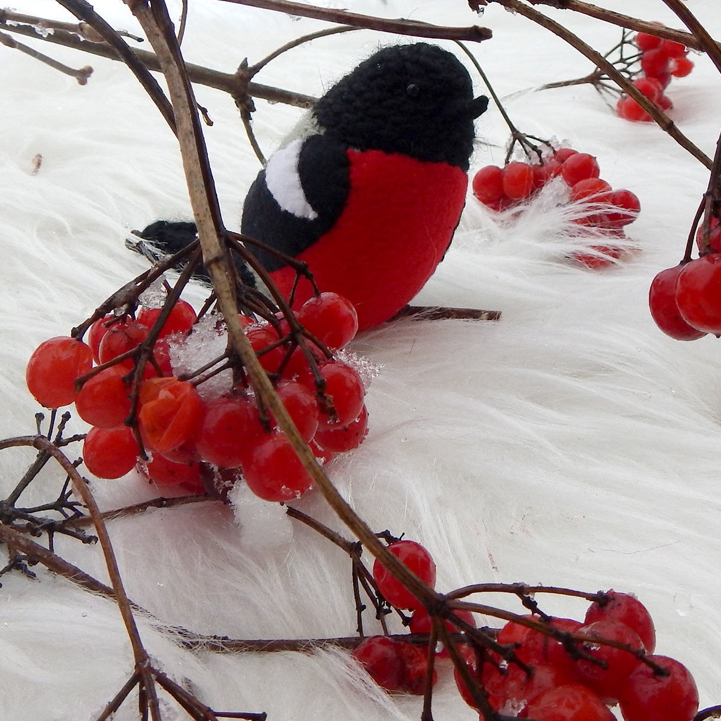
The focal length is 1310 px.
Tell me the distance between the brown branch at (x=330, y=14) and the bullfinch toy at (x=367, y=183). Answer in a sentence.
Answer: The actual distance between the brown branch at (x=330, y=14) and the bullfinch toy at (x=367, y=183) is close to 0.076 metres.
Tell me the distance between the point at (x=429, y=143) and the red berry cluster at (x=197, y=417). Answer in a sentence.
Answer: The actual distance between the point at (x=429, y=143) and the red berry cluster at (x=197, y=417) is close to 0.106 metres.
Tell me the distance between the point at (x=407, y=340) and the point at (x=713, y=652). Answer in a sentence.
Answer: The actual distance between the point at (x=407, y=340) and the point at (x=713, y=652) is close to 0.108 metres.
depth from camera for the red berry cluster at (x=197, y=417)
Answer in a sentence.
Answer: The depth of the red berry cluster at (x=197, y=417) is 0.180 metres.
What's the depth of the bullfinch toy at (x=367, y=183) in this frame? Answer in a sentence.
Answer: From the viewpoint of this photo, the bullfinch toy at (x=367, y=183) is 0.264 metres away.
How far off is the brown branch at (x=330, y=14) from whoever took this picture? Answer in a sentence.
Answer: Seen from the camera, the brown branch at (x=330, y=14) lies at a depth of 0.190 metres.
